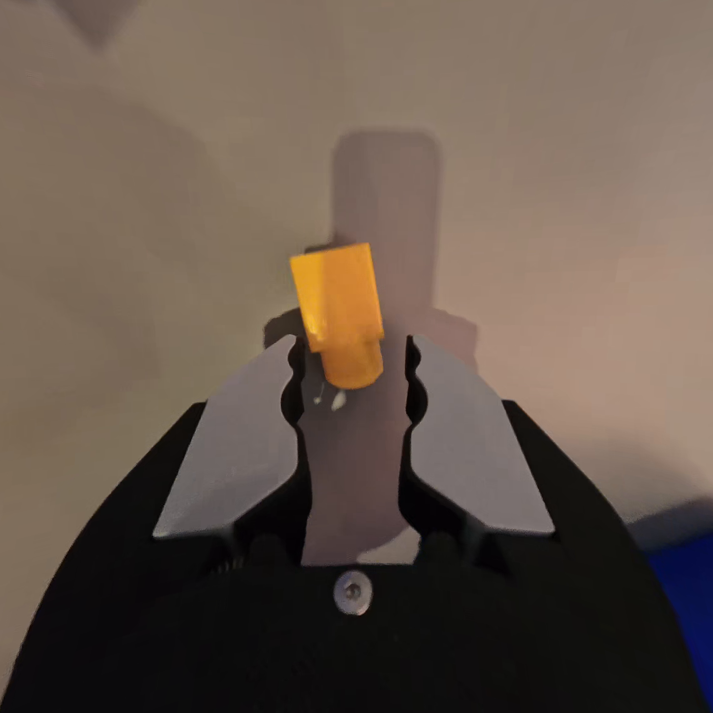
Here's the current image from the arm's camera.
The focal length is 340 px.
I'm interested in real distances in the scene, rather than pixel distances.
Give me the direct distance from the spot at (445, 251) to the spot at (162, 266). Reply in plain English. As the crow flies, the spot at (445, 251) to the spot at (162, 266) is 5.3 inches.
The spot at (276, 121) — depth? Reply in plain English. The range from the camera to the spot at (276, 121) is 5.8 inches.
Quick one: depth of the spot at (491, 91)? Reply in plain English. Along the camera's viewing axis, the spot at (491, 91) is 5.7 inches out.
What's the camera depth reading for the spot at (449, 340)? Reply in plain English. The depth of the spot at (449, 340) is 6.7 inches.
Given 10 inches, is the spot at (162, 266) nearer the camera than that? Yes
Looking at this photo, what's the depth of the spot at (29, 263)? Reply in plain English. Judging by eye, the spot at (29, 263) is 6.2 inches from the camera.
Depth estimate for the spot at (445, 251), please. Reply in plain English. The spot at (445, 251) is at a depth of 6.3 inches.
